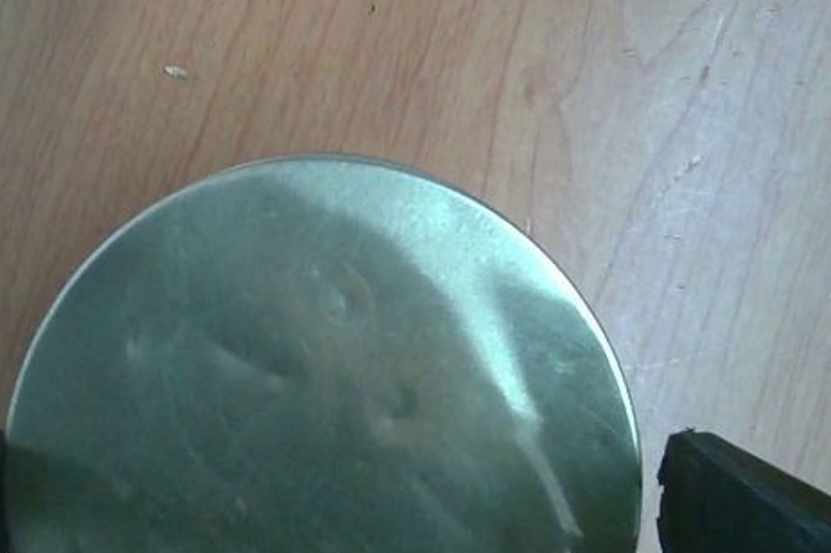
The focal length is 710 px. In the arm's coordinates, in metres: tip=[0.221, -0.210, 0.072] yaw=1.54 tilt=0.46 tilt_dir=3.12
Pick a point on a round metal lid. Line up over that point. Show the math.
Round metal lid: pixel (322, 413)
Going straight down, the gripper lands at: (337, 477)
Offset right in the image: about -0.001 m
Offset up in the image: about 0.010 m
Image right, in the arm's axes = (cos(yaw), sin(yaw)) = (cos(1.54), sin(1.54)) = (0.031, 1.000)
Image up, in the arm's axes = (-sin(yaw), cos(yaw)) = (-1.000, 0.031)
Move = offset right * image right + offset up * image up = -0.001 * (0.031, 1.000) + 0.010 * (-1.000, 0.031) = (-0.010, -0.001) m
New position = tip + move = (0.221, -0.210) + (-0.010, -0.001) = (0.211, -0.211) m
Distance to move = sqrt((-0.010)^2 + (-0.001)^2) = 0.010 m
Lined up before moving (within 0.02 m)? 0.010 < 0.02, so yes
